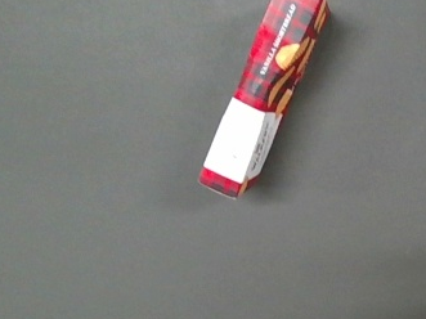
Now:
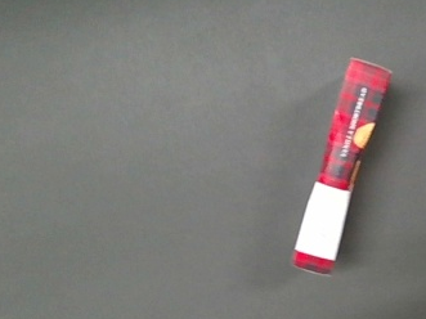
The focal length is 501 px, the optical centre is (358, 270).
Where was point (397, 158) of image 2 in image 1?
[331, 96]
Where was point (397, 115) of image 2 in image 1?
[337, 48]
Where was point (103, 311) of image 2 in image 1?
[7, 207]
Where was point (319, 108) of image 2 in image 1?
[258, 28]
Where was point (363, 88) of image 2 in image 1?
[292, 4]
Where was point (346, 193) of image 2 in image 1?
[265, 115]
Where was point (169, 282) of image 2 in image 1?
[80, 187]
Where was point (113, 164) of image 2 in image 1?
[32, 49]
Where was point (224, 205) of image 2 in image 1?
[147, 114]
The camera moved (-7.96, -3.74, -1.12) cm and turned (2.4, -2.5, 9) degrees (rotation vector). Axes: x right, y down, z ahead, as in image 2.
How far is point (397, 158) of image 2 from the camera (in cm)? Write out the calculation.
Match in image 1: (331, 96)
Lens distortion: small
Corrected for the turn = (331, 96) rotated by (-2.4, 2.5, -9) degrees = (328, 124)
Parallax in x = 328 - 397 = -69 px
Pixels from centre = 328 - 358 = -30 px
Depth = (focal length * move right - pixels from centre * move ahead) / parallax = (501 * (-7.96) - (-30) * (-1.12)) / (-69) = (-3987.96 - 33.6) / (-69) = -4021.56 / (-69) = 58.3 cm
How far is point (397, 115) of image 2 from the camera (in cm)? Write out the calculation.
Match in image 1: (337, 48)
Lens distortion: small
Corrected for the turn = (337, 48) rotated by (-2.4, 2.5, -9) degrees = (327, 77)
Parallax in x = 327 - 397 = -70 px
Pixels from centre = 327 - 358 = -31 px
Depth = (focal length * move right - pixels from centre * move ahead) / parallax = (501 * (-7.96) - (-31) * (-1.12)) / (-70) = (-3987.96 - 34.72) / (-70) = -4022.68 / (-70) = 57.5 cm
